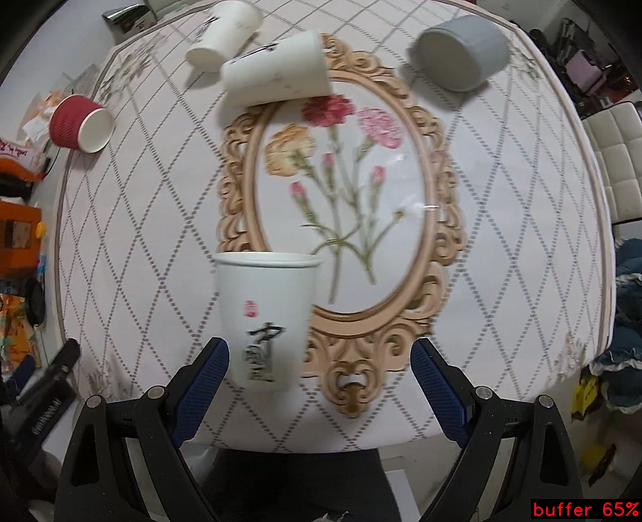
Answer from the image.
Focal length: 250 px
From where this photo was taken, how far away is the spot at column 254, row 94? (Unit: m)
0.166
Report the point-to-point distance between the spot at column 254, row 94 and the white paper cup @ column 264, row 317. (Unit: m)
0.181
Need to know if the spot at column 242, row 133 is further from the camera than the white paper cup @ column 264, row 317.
yes
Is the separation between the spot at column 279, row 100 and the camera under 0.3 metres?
yes
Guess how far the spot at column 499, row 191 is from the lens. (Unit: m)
0.188
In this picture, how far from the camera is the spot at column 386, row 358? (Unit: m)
0.193
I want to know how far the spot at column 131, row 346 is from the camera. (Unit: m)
0.203
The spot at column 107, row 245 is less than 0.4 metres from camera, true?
yes
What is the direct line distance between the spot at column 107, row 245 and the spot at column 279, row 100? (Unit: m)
0.242
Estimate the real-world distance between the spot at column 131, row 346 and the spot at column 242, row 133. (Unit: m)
0.249
